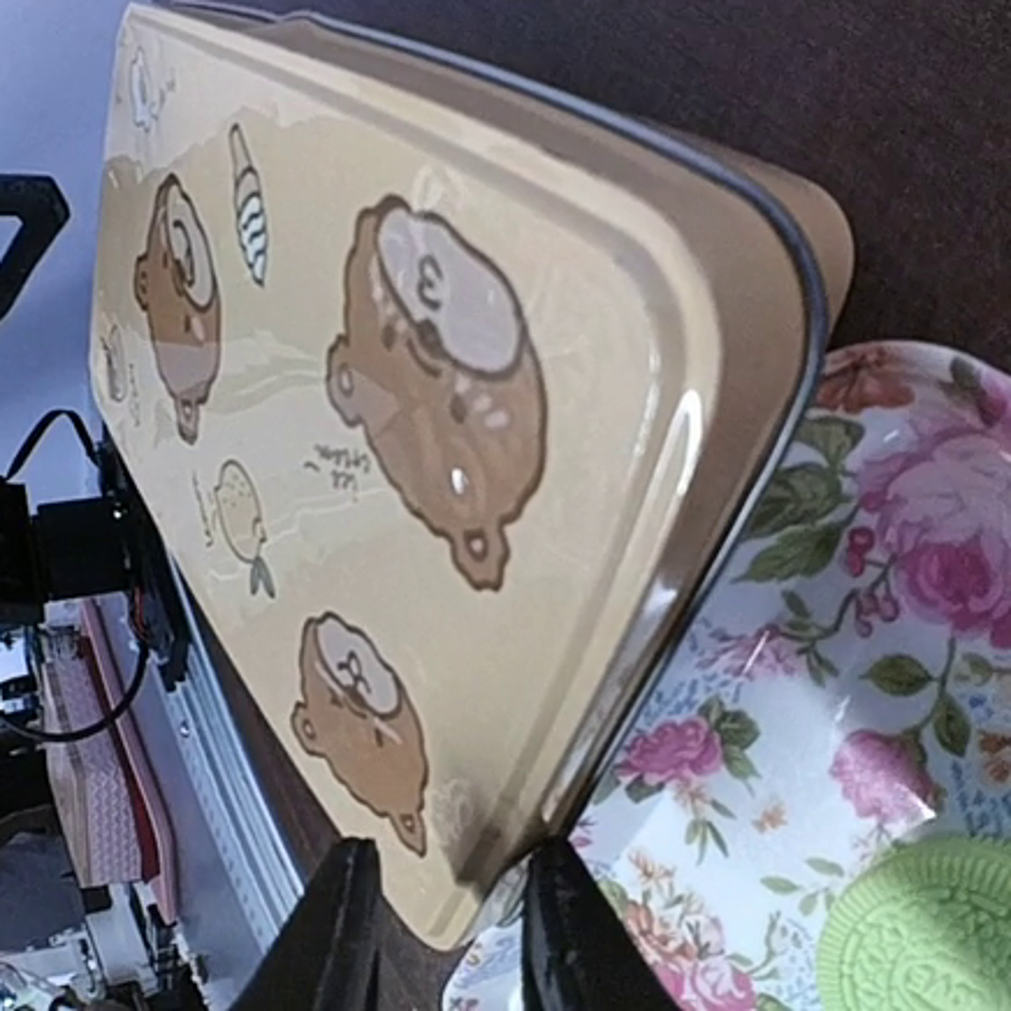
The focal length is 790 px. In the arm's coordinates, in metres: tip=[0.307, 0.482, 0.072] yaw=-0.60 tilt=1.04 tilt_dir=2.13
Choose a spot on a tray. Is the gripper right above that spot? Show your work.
Tray: at (924, 652)
Going straight down, the gripper lands at: (465, 866)
Gap right in the image ≈ 0.037 m
Gap up in the image ≈ 0.028 m
Image right, in the arm's axes = (cos(yaw), sin(yaw)) = (cos(-0.60), sin(-0.60)) = (0.825, -0.565)
Image up, in the arm's axes = (-sin(yaw), cos(yaw)) = (0.565, 0.825)
Move = gap right × image right + gap up × image up = 0.037 × (0.825, -0.565) + 0.028 × (0.565, 0.825) = (0.046, 0.002) m
Goal = tip + move = (0.307, 0.482) + (0.046, 0.002) = (0.353, 0.484) m
Distance to move = √(0.046² + 0.002²) = 0.046 m
Lined up (within 0.02 m)? 0.046 ≥ 0.02, so no
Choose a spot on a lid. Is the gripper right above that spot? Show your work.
Lid: at (455, 351)
Going straight down, the gripper lands at: (465, 866)
Gap right in the image ≈ 0.006 m
Gap up in the image ≈ 0.066 m
Image right, in the arm's axes = (cos(yaw), sin(yaw)) = (cos(-0.60), sin(-0.60)) = (0.825, -0.565)
Image up, in the arm's axes = (-sin(yaw), cos(yaw)) = (0.565, 0.825)
Move = gap right × image right + gap up × image up = 0.006 × (0.825, -0.565) + 0.066 × (0.565, 0.825) = (0.042, 0.051) m
Goal = tip + move = (0.307, 0.482) + (0.042, 0.051) = (0.349, 0.533) m
Distance to move = √(0.042² + 0.051²) = 0.066 m
Lined up (within 0.02 m)? 0.066 ≥ 0.02, so no
